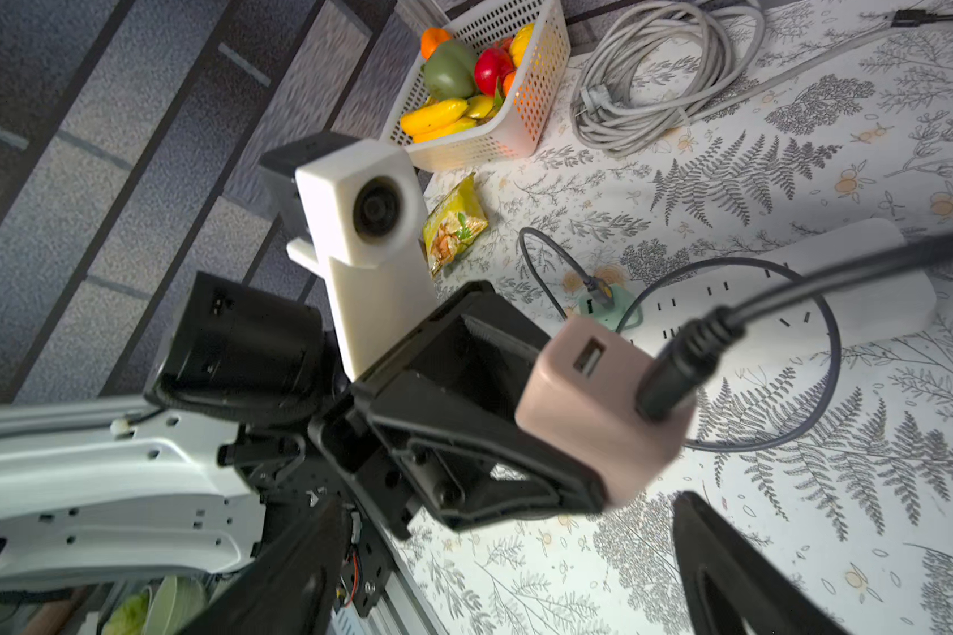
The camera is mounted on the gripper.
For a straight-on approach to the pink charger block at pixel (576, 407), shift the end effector 1.8 cm to the right and 2.2 cm up.
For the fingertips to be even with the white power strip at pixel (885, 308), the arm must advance 15.9 cm.
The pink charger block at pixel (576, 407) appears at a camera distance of 9.6 cm.
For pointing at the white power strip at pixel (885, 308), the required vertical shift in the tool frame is down.
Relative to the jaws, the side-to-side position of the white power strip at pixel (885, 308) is 24.7 cm to the right.
